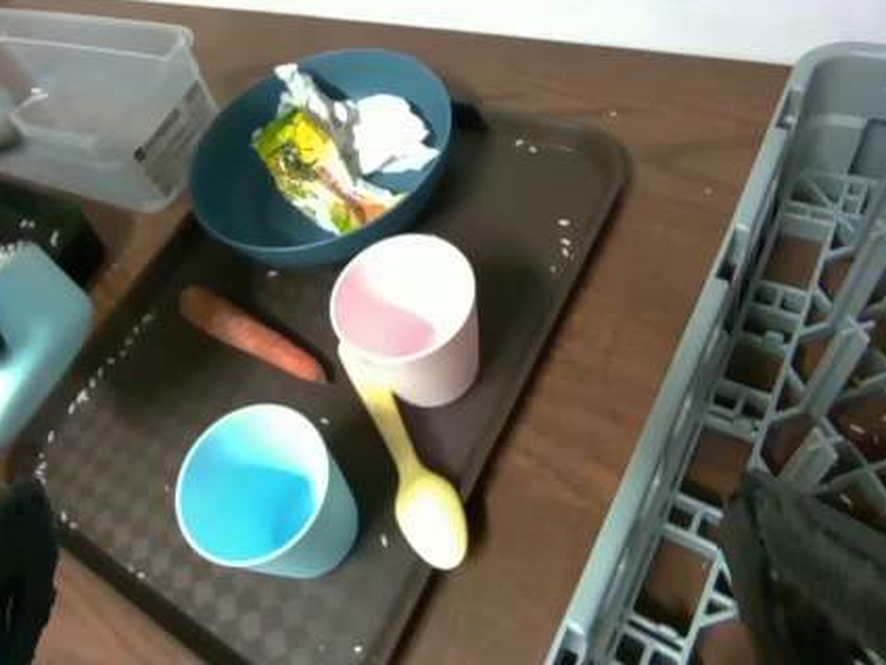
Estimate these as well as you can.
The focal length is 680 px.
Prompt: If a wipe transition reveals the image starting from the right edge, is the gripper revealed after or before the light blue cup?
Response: before

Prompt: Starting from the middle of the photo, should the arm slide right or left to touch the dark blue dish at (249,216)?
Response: left

